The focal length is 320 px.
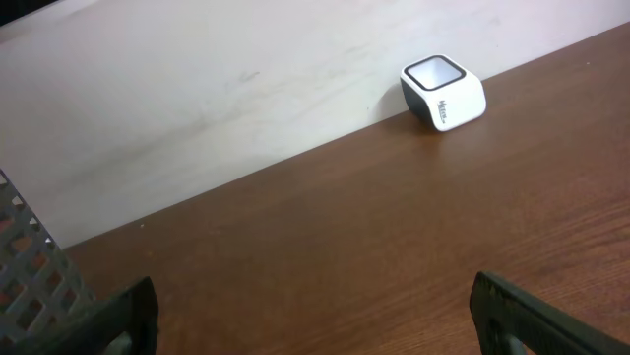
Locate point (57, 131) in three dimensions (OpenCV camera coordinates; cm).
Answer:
(-47.3, -8.7, 57.9)

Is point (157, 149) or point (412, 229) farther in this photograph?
point (157, 149)

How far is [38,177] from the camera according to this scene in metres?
0.61

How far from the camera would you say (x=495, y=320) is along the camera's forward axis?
82 millimetres

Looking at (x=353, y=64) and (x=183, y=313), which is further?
(x=353, y=64)

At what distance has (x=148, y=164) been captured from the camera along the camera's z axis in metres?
0.62

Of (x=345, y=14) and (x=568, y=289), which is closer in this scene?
(x=568, y=289)

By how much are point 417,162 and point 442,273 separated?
0.679ft

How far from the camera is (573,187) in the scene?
0.33 metres

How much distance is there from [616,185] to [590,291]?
0.14 meters

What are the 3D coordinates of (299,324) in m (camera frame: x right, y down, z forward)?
(-0.016, 0.141, 0.308)

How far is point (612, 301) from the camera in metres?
0.23

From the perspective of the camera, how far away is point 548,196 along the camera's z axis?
1.071 ft

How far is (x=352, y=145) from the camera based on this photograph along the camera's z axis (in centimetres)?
59.4

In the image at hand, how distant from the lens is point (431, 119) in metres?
0.51

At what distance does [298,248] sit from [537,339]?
34.9 cm

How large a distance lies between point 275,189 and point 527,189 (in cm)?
37.0
